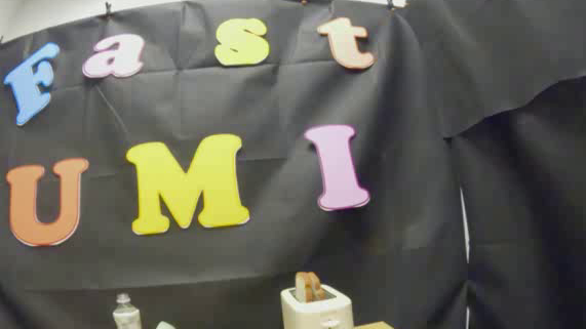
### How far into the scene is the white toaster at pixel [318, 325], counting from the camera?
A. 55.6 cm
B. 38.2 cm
A.

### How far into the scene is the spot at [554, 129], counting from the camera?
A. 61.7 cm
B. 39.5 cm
A.

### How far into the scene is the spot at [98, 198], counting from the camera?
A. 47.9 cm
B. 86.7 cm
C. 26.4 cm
B.

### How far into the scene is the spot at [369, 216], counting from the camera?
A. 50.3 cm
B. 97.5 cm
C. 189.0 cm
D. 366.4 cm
B.

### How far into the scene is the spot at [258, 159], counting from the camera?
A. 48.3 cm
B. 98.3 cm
B.

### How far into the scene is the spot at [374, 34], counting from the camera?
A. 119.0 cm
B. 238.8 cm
A.

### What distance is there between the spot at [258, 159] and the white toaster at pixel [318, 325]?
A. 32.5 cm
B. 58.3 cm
B.

